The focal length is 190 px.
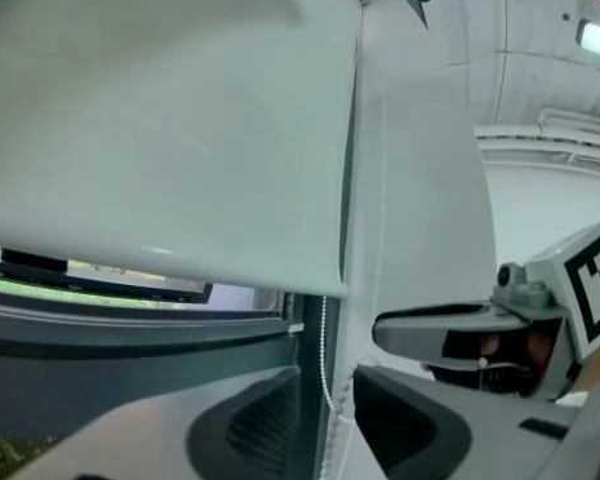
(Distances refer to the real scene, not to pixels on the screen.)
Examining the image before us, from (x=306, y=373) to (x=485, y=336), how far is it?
0.259 meters

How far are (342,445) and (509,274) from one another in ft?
1.166

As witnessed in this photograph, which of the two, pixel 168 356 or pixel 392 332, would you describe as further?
pixel 168 356

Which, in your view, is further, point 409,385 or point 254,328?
point 254,328

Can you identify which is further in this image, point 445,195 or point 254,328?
point 445,195

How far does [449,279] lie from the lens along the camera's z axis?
214mm

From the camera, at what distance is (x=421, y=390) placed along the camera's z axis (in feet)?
0.182

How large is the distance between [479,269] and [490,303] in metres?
0.122

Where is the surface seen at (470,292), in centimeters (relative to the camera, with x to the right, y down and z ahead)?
(22.3, 6.2, 19.1)

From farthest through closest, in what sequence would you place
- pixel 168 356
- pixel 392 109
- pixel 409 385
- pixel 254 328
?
pixel 392 109
pixel 254 328
pixel 168 356
pixel 409 385

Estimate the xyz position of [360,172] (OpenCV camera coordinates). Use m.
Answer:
(0.111, -0.131, 0.355)

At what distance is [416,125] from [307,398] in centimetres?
51.9

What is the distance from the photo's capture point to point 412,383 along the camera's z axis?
6.2cm

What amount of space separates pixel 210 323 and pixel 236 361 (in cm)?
6.6

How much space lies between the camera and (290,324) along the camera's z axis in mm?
250

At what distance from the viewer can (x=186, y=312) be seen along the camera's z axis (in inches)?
6.73

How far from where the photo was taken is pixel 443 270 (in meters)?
0.223

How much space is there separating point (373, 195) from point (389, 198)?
29 millimetres

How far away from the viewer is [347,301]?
0.961 ft

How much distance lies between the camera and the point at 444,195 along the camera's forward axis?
0.821 feet

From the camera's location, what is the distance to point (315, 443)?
20.7 centimetres

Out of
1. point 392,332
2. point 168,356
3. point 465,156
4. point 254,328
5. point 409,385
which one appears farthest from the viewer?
point 465,156

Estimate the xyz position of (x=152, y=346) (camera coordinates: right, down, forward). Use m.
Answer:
(-0.118, 0.077, 0.122)
